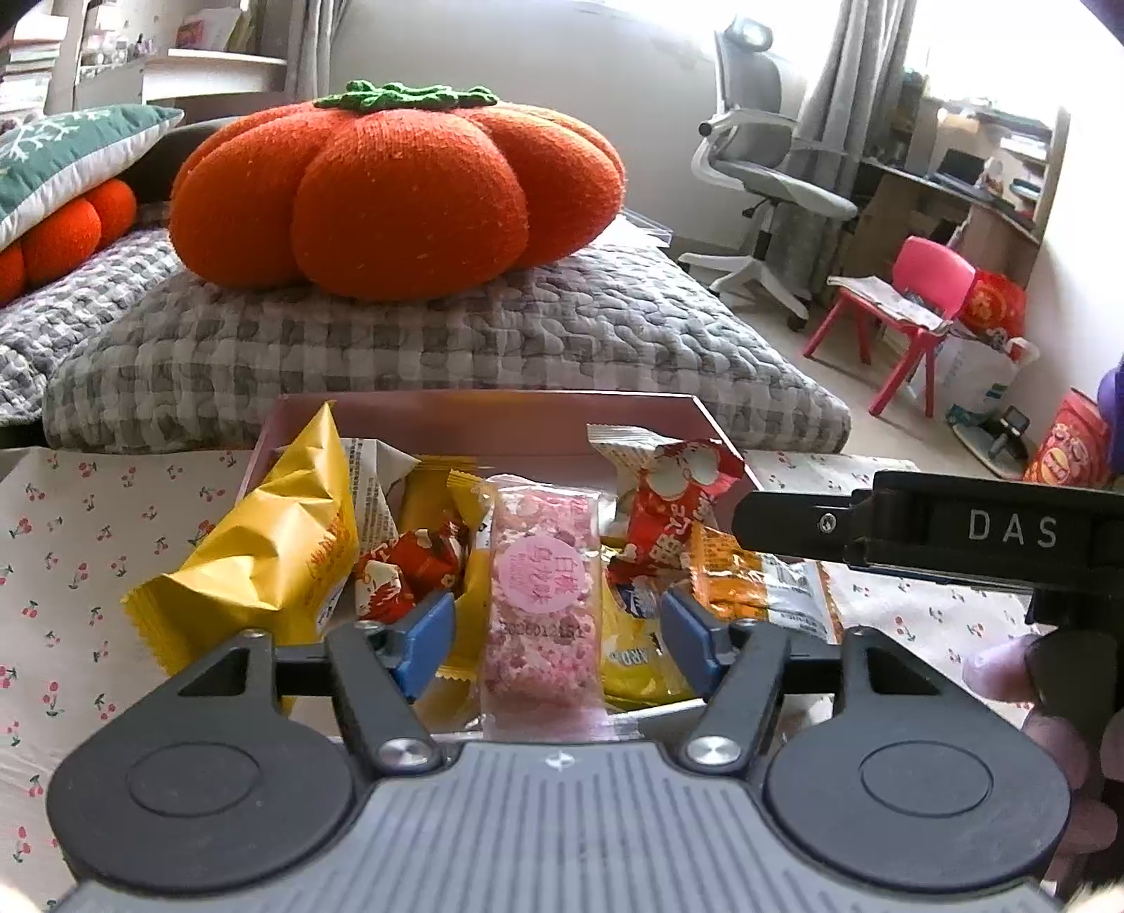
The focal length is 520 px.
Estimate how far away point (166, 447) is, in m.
0.273
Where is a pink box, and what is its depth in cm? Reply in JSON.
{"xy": [525, 432], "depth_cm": 30.9}
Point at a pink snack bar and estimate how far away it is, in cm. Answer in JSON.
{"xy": [540, 673], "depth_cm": 14.7}
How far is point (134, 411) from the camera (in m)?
0.253
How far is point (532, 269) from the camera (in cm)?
37.9
